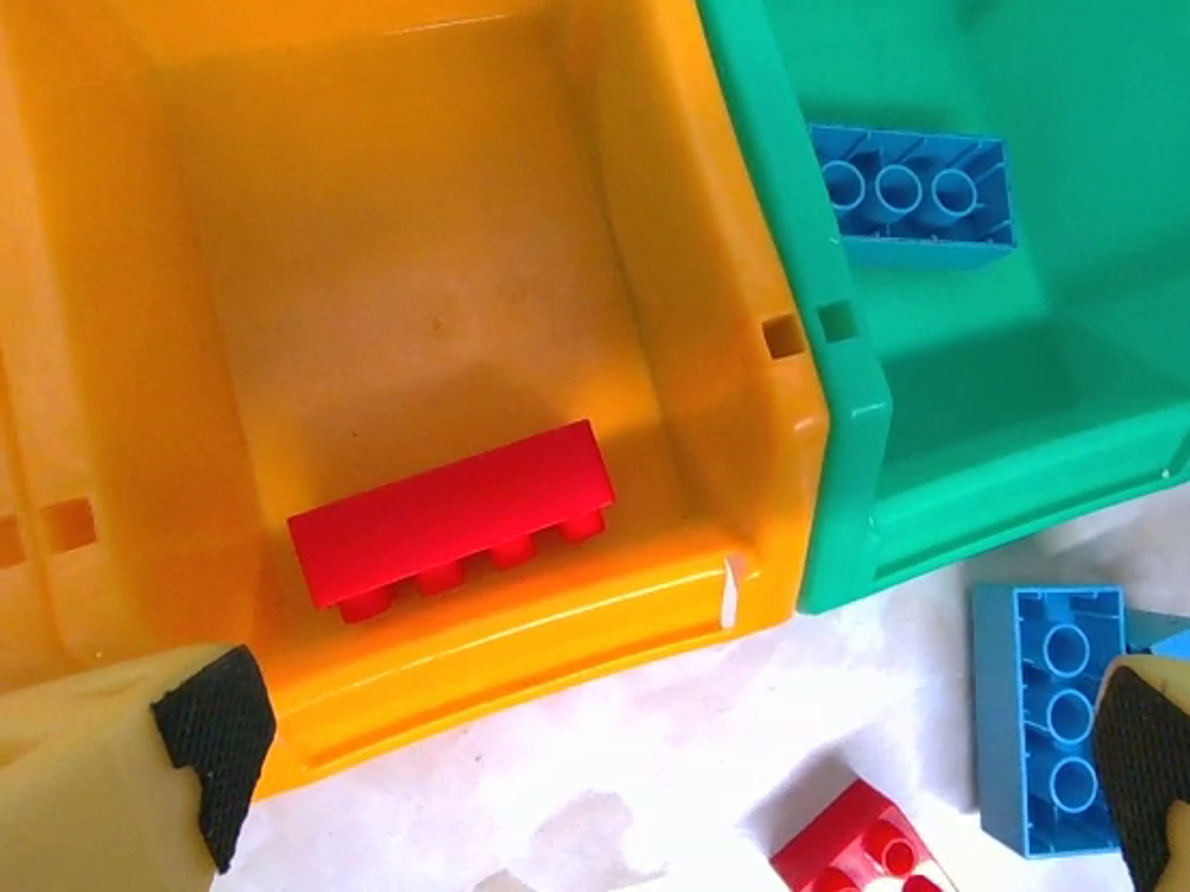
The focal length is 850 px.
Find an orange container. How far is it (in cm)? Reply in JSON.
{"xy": [536, 636], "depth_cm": 16.5}
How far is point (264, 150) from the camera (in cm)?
20.7
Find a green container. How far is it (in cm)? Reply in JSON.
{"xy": [1114, 185], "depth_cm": 21.4}
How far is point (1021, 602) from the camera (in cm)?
21.6
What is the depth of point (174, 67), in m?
0.204
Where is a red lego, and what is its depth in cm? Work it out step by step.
Pixel: (450, 518)
Edge pixels: (305, 575), (608, 474)
Apparent size = √((608 − 305)² + (575 − 474)²) = 319 px
Real size ≈ 6.3 cm
Depth = focal length × real size / apparent size = 850 × 6.3 / 319 = 16.8 cm
